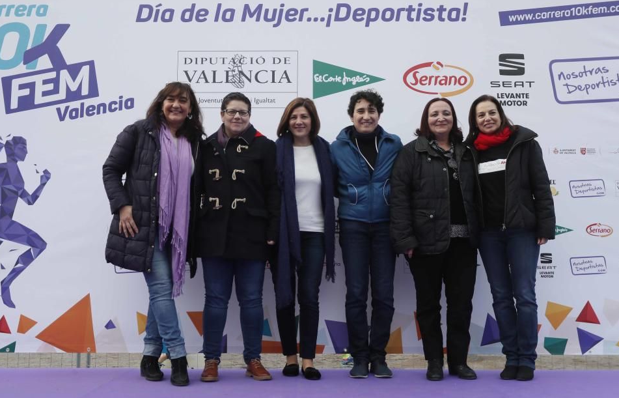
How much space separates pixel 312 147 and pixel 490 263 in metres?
1.15

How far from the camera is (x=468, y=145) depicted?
9.29 ft

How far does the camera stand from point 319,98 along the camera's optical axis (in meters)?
3.33

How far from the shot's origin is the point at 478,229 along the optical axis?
276cm

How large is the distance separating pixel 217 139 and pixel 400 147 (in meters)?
1.01

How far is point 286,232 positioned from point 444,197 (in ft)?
2.77

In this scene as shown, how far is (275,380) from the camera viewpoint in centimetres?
276

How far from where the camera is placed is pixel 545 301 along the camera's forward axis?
326 cm

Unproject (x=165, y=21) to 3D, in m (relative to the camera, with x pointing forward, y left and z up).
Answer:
(3.37, 0.94, 1.16)

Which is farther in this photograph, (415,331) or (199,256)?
(415,331)

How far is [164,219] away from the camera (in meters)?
2.63

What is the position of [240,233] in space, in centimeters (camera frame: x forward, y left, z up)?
(265, 35, -18)

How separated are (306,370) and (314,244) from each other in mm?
678

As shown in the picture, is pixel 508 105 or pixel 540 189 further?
pixel 508 105

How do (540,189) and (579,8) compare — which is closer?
(540,189)

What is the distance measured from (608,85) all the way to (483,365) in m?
1.94

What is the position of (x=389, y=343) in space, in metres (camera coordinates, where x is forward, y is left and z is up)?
(3.27, -0.50, -0.91)

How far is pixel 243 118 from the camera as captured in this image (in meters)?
2.76

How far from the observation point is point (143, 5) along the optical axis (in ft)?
11.1

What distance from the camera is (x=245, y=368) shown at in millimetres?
3052

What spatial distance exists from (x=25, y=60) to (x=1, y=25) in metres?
0.29
